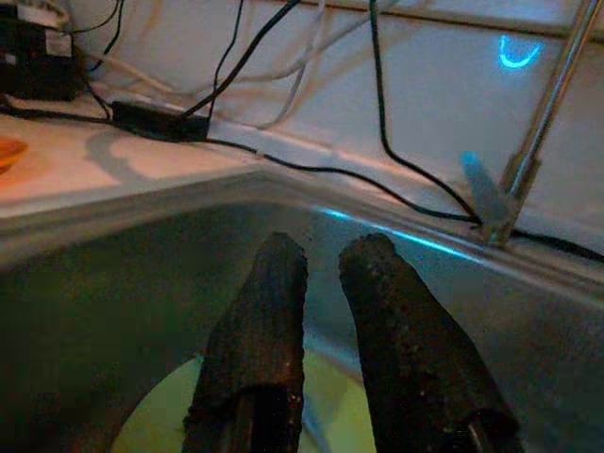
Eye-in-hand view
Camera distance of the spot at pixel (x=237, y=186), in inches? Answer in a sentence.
The camera is separated from the spot at pixel (x=237, y=186) by 15.5 inches.
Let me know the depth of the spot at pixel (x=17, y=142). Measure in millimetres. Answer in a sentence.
The distance between the lens and the spot at pixel (x=17, y=142) is 300 millimetres.
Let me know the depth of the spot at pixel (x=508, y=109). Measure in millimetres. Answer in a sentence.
The spot at pixel (x=508, y=109) lies at roughly 370 millimetres from the camera.
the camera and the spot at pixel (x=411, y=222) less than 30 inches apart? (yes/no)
Yes.
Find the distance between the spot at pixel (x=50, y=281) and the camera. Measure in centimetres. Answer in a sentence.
The camera sees the spot at pixel (x=50, y=281) at a depth of 22.2 centimetres.
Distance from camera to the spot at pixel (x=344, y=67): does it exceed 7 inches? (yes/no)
Yes.
